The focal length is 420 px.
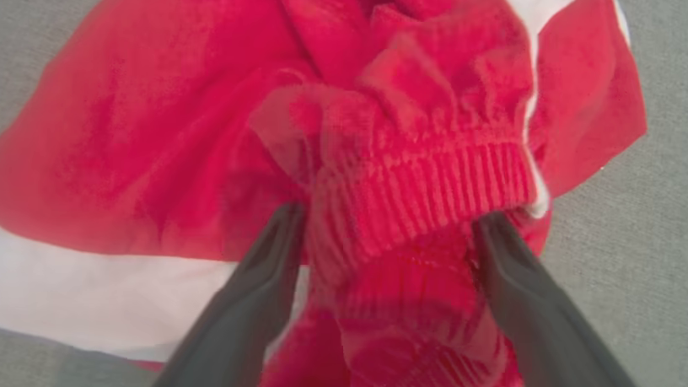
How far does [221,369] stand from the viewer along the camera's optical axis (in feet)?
0.219

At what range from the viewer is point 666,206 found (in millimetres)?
197

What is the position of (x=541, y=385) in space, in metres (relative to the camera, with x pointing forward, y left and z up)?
(0.066, -0.032, -0.031)

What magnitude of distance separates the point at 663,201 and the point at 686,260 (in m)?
0.033

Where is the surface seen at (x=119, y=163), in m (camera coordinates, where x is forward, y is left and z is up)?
(0.148, 0.075, 0.011)

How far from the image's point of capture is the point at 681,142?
20.2cm

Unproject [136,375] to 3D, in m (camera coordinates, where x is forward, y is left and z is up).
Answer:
(0.165, 0.075, -0.066)

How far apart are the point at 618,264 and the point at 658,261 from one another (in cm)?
2.6

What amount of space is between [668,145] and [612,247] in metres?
0.068

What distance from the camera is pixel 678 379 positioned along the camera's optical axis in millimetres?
192

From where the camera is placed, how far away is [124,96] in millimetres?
144

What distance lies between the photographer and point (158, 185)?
0.493 feet

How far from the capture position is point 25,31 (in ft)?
0.544

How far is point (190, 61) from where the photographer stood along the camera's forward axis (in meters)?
0.142

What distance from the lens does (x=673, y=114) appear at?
20.3 centimetres

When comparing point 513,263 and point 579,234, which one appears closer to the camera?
point 513,263

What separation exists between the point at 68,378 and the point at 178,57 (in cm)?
12.0

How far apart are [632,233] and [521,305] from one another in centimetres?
16.2

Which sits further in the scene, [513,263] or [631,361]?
[631,361]
